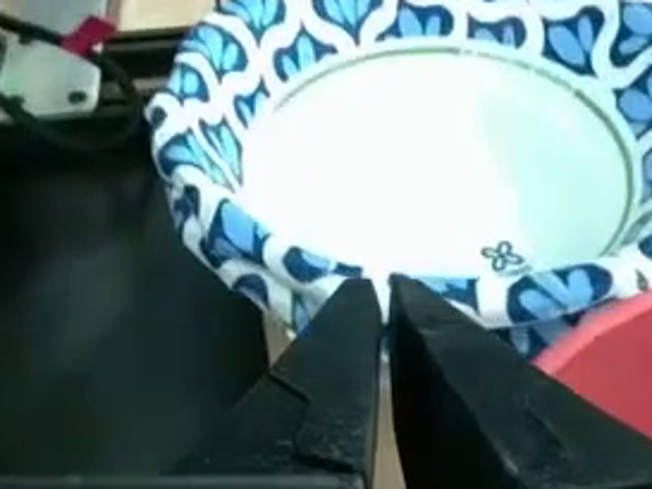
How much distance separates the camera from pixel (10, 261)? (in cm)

32.0 centimeters

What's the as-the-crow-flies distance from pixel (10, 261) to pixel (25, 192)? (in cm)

4.0 centimeters

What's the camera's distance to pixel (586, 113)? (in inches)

10.0 inches

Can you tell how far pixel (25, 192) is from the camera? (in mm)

346 millimeters

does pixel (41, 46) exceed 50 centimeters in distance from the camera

no

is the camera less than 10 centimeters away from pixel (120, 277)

no

